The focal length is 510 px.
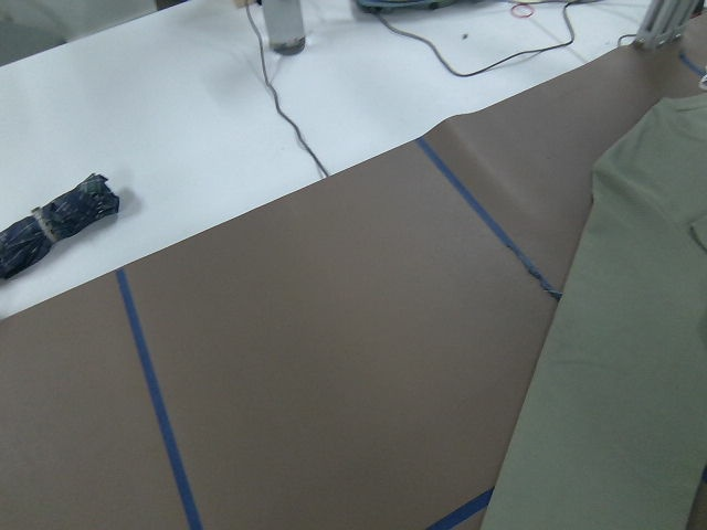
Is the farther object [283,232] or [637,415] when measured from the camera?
[283,232]

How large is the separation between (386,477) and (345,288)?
196 millimetres

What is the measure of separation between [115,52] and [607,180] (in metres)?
0.90

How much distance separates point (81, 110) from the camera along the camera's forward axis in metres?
0.90

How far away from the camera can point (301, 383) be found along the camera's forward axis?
1.639ft

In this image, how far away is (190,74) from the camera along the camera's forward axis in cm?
93.6

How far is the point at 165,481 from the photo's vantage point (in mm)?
457

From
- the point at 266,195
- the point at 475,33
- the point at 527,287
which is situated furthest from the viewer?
the point at 475,33

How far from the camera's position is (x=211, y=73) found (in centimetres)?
93.5

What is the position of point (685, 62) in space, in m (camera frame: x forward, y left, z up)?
(0.720, -0.467, 0.290)

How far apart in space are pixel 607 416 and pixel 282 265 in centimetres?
35.6

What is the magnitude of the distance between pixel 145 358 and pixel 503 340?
0.36 m

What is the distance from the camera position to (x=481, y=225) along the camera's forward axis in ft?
1.93

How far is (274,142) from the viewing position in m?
0.83

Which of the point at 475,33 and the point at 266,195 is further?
the point at 475,33

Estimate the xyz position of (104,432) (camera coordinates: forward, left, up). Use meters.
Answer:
(0.486, 0.236, -0.156)

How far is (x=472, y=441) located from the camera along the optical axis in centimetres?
46.0

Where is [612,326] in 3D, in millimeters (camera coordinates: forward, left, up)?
(512, -257, -58)

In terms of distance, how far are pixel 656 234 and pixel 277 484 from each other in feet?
1.56

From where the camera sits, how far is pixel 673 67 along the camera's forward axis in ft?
2.34

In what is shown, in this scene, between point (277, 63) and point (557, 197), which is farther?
point (277, 63)

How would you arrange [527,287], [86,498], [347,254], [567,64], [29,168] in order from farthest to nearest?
[567,64] → [29,168] → [347,254] → [527,287] → [86,498]

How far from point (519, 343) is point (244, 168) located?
0.50m
